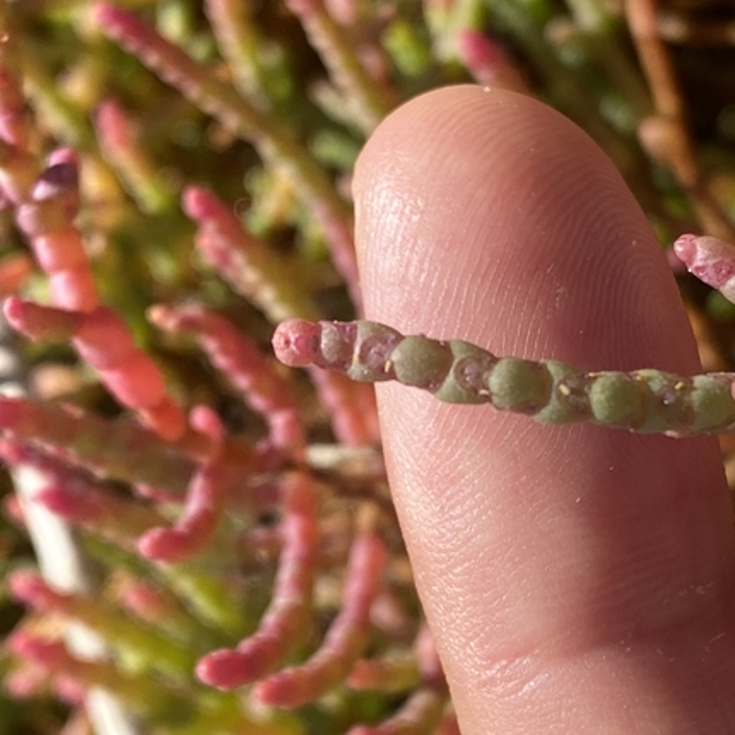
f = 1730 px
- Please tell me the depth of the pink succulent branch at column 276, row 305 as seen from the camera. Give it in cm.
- Roughly 12 centimetres.
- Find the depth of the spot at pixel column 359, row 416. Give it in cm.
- Approximately 12 centimetres.
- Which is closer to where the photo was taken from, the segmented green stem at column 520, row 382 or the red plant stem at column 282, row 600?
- The segmented green stem is closer.
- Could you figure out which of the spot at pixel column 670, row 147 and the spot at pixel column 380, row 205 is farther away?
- It would be the spot at pixel column 670, row 147.
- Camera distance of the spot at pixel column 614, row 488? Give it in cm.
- Approximately 10 centimetres.
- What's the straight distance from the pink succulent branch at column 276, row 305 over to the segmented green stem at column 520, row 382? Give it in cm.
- My estimate is 4 centimetres.
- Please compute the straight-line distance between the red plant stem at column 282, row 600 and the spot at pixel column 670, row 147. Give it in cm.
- About 4 centimetres apart.
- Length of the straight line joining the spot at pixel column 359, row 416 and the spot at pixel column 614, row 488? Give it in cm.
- approx 3 centimetres
